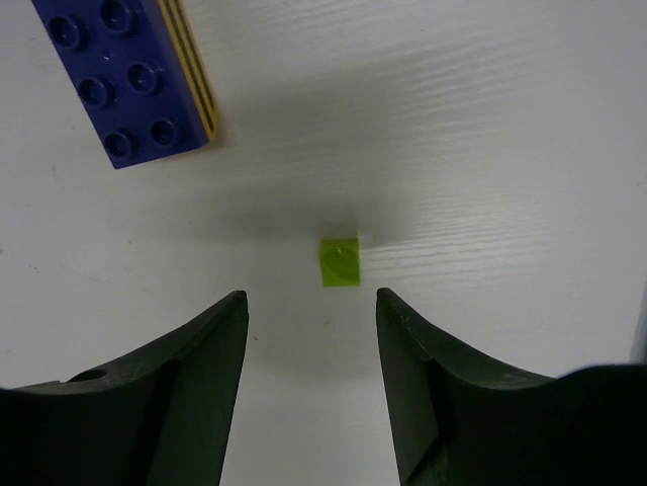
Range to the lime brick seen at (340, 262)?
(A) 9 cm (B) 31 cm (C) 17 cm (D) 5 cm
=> C
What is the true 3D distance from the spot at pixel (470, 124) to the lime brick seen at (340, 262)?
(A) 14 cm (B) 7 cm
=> B
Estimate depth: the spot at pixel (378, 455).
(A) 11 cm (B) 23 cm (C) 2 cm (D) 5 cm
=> B
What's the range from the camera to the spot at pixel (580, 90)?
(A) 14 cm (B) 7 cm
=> A
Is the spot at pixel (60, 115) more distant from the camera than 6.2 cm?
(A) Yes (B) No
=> A
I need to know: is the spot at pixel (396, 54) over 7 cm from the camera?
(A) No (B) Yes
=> B
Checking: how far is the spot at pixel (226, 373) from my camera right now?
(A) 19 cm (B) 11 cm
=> B
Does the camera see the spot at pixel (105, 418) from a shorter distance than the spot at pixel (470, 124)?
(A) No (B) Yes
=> B
